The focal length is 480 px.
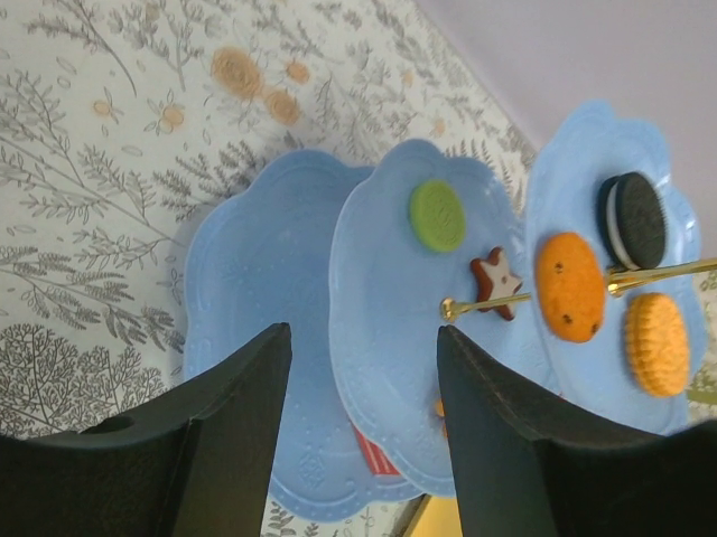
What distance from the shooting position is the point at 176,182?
310 millimetres

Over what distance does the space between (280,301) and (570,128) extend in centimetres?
21.3

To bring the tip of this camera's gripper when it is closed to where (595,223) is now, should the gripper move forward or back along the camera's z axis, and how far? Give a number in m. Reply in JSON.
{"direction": "forward", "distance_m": 0.060}

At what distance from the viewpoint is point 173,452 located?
61 mm

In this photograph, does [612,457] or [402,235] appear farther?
[402,235]

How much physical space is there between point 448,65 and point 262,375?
49.9cm

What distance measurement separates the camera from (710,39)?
453 millimetres

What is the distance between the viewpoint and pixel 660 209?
223 millimetres

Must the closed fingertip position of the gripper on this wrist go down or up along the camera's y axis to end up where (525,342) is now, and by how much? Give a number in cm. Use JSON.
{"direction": "down", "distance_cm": 3.1}

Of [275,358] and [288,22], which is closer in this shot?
[275,358]

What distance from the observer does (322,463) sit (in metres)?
0.325

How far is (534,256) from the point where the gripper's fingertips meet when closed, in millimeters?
75

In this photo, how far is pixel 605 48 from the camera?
497 millimetres

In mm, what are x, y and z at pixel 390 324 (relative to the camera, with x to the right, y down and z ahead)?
(17, 30, 255)

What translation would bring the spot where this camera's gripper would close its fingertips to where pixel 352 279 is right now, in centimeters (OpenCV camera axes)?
(-0.5, -1.5, 9.3)

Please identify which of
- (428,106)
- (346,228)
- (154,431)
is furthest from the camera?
(428,106)

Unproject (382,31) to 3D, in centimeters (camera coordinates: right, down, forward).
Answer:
(2.4, -23.0, 46.8)

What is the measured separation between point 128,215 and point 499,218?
236mm

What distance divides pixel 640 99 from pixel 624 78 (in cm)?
3.2

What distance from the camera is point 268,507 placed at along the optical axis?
0.304 metres

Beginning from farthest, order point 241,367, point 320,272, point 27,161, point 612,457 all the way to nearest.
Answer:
point 320,272
point 27,161
point 241,367
point 612,457

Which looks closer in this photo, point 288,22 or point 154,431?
point 154,431

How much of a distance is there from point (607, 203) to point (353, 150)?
0.244 m

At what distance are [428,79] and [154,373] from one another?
0.386m

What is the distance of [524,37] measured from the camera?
0.521 meters

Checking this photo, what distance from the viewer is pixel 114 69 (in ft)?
0.990

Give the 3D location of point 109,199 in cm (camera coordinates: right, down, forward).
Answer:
(-14.5, -4.0, 28.4)
